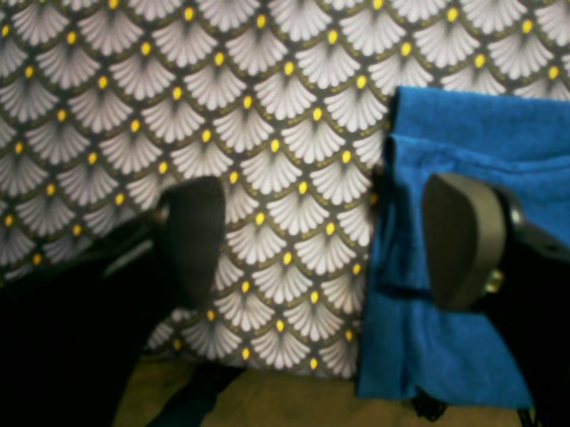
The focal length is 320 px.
Can you see whether pixel x=341, y=300 or pixel x=444, y=147 is farther from the camera? Pixel x=341, y=300.
Work out how far the T-shirt at x=564, y=167 is from pixel x=397, y=357. (Unit: centimeters) About 13.3 cm.
distance camera the T-shirt at x=564, y=167
(Unit: centimeters) About 14.8 cm.
How far does pixel x=357, y=320 lie from the point of view of this shot, in centimeters? About 18.0 cm.
How much is the distance from pixel x=357, y=320 to pixel x=376, y=55, in centimeters? About 14.6 cm.
Tell me the distance between the camera and pixel x=376, y=55. (Unit: centimeters) About 16.6 cm.
Between pixel x=341, y=300 and pixel x=319, y=306, what's the distance, in centimeters? About 1.3 cm.
